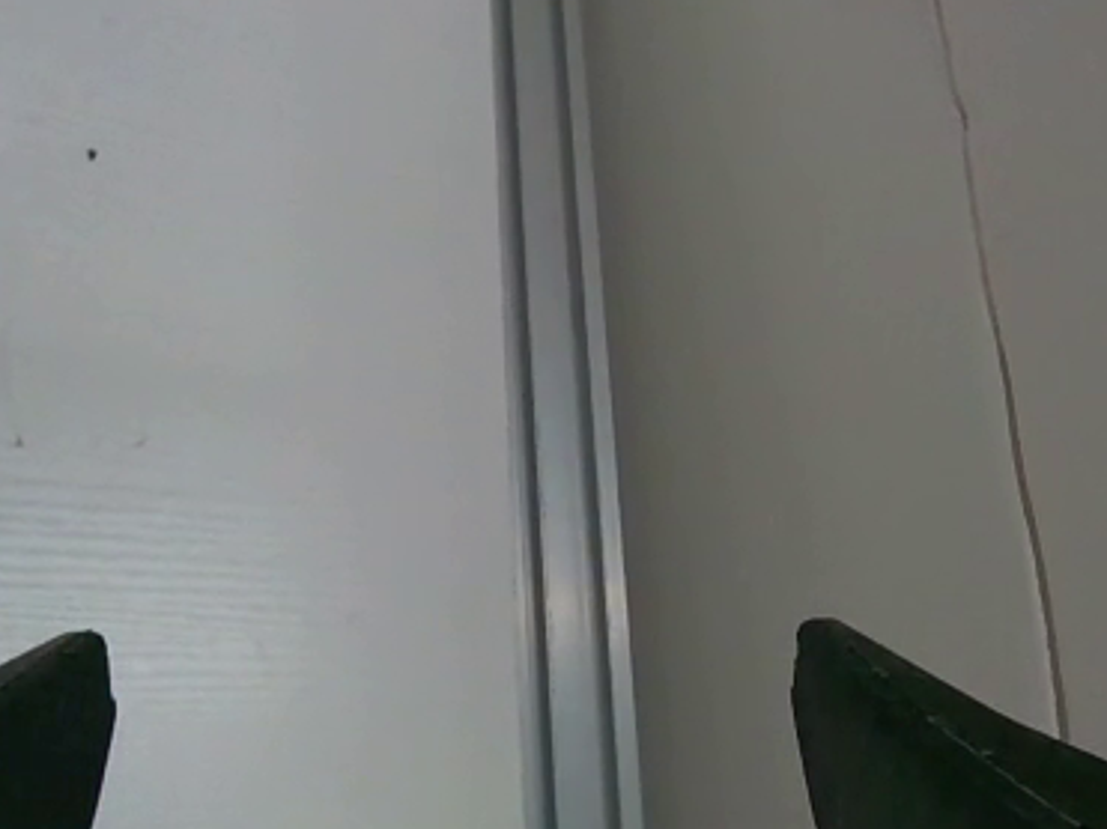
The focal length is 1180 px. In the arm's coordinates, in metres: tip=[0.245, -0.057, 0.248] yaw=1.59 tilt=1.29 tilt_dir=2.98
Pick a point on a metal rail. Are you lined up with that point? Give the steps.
Metal rail: at (562, 672)
Spot straight below the gripper: (65, 816)
Error right in the image ~ 0.182 m
Error up in the image ~ 0.065 m
Image right, in the arm's axes = (cos(yaw), sin(yaw)) = (cos(1.59), sin(1.59)) = (-0.019, 1.000)
Image up, in the arm's axes = (-sin(yaw), cos(yaw)) = (-1.000, -0.019)
Move = error right * image right + error up * image up = 0.182 * (-0.019, 1.000) + 0.065 * (-1.000, -0.019) = (-0.068, 0.181) m
Goal = tip + move = (0.245, -0.057) + (-0.068, 0.181) = (0.177, 0.124) m
Length of the move = sqrt((-0.068)**2 + 0.181**2) = 0.193 m
Lined up (within 0.02 m)? 0.193 >= 0.02, so no
